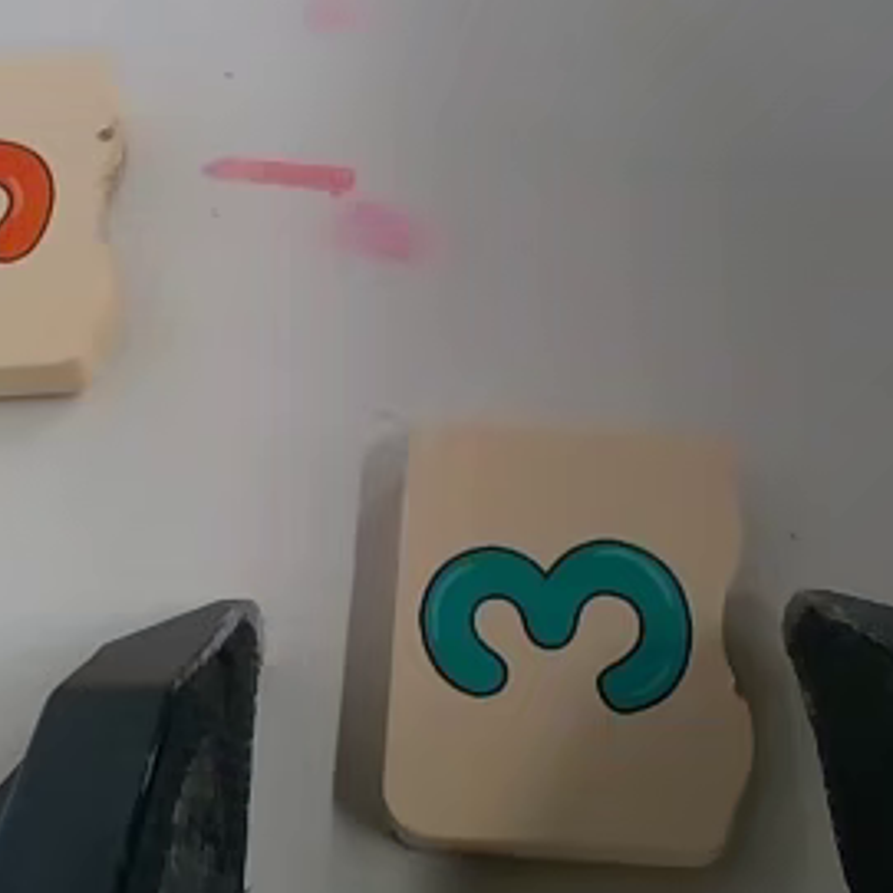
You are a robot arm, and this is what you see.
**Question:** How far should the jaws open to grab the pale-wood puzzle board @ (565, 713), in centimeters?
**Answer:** 2.6 cm

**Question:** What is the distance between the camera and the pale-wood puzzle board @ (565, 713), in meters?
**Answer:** 0.099 m

